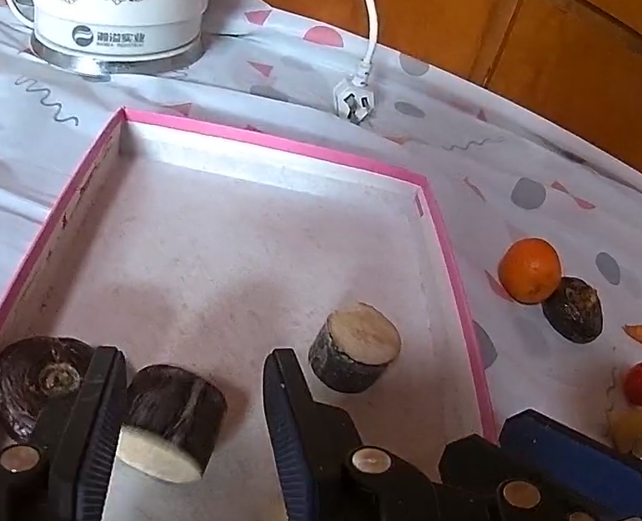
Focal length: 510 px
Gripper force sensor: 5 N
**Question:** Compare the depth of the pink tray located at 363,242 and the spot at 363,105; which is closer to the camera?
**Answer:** pink tray located at 363,242

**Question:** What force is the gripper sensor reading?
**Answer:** The gripper force sensor reads 5 N.

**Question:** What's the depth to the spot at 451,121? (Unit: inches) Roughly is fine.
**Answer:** 18

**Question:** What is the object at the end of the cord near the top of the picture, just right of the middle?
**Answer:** A white power plug

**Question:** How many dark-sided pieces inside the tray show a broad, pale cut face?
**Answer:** Two pieces show a broad, pale cut face.

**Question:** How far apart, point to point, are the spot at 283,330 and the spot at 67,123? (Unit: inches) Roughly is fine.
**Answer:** 7

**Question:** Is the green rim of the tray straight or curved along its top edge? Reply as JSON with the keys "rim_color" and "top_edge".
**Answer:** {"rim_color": "pink, not green", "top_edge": "straight"}

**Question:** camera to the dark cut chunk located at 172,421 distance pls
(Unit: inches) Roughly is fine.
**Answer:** 6

